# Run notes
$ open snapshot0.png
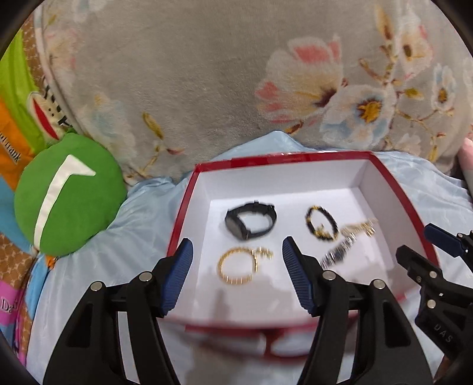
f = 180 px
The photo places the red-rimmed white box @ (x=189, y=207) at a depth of 257 millimeters.
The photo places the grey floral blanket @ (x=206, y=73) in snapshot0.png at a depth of 267 millimeters.
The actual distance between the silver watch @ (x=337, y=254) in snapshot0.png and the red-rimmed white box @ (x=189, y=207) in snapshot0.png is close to 231 millimeters.
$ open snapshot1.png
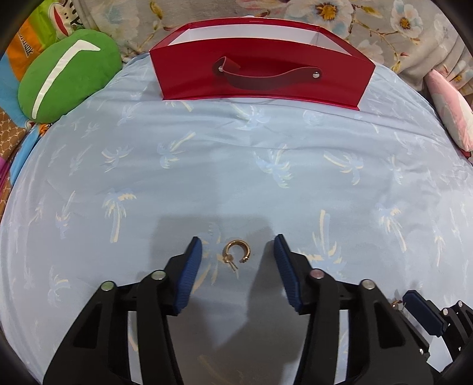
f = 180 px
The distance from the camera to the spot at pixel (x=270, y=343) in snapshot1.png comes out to 87 millimeters.
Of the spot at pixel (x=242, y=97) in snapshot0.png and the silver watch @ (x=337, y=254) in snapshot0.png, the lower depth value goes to the silver watch @ (x=337, y=254) in snapshot0.png.
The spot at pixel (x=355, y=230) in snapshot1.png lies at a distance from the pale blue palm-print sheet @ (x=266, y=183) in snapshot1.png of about 89 millimeters.
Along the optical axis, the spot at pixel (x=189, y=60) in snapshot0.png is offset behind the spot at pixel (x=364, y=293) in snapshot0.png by 183 millimeters.
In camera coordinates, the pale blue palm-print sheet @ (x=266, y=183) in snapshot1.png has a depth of 154 millimeters.
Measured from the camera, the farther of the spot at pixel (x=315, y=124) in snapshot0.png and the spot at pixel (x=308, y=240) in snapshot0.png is the spot at pixel (x=315, y=124) in snapshot0.png.
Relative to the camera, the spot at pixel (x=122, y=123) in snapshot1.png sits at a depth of 215 millimeters.
